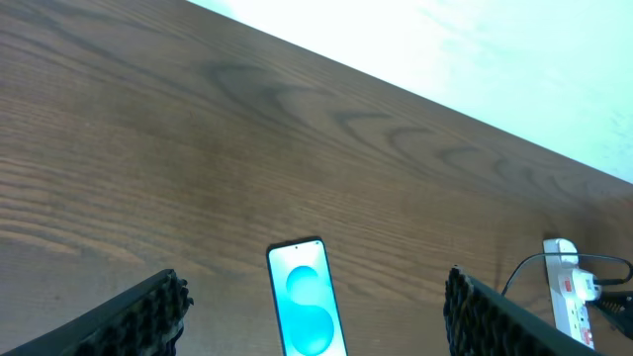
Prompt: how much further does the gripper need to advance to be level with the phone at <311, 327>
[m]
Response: 0.19 m

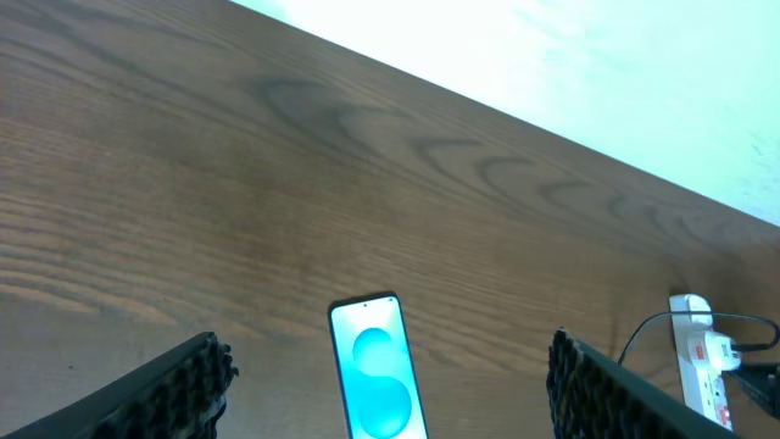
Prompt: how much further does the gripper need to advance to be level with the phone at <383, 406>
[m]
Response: 0.19 m

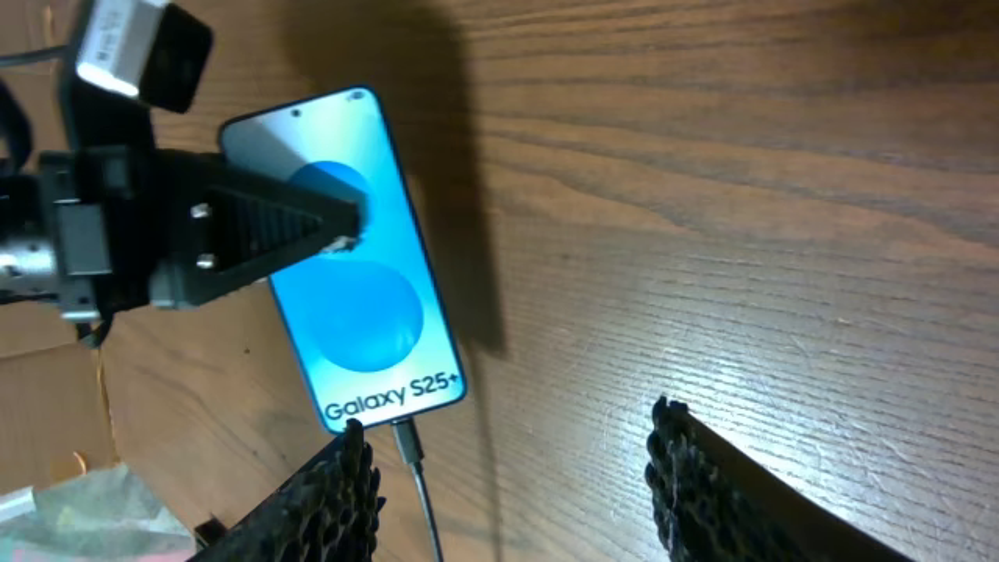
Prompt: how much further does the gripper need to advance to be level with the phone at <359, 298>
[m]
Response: 0.14 m

